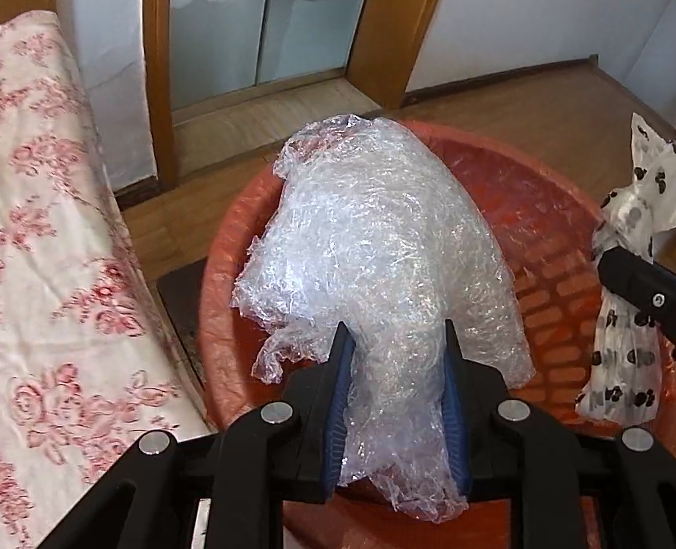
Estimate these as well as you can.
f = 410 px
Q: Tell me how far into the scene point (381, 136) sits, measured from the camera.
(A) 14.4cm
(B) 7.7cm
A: A
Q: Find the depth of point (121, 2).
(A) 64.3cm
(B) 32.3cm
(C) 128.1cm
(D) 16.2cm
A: A
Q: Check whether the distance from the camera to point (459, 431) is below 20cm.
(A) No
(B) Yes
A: B
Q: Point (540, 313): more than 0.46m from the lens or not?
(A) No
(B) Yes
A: A
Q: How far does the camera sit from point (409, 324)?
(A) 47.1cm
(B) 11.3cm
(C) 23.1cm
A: B
